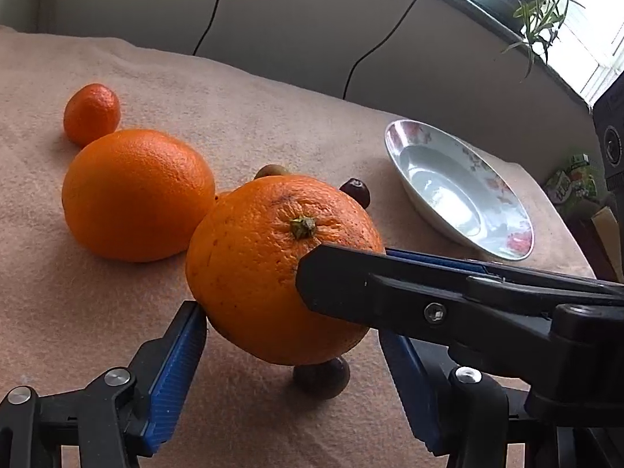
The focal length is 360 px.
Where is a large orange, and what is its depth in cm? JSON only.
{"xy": [249, 243], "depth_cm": 10.7}
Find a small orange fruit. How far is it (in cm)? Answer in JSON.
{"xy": [92, 111], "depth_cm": 18.8}
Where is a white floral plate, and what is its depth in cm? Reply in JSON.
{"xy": [458, 194], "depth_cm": 33.8}
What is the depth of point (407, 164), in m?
0.320
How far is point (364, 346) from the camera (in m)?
0.177
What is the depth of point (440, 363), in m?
0.081
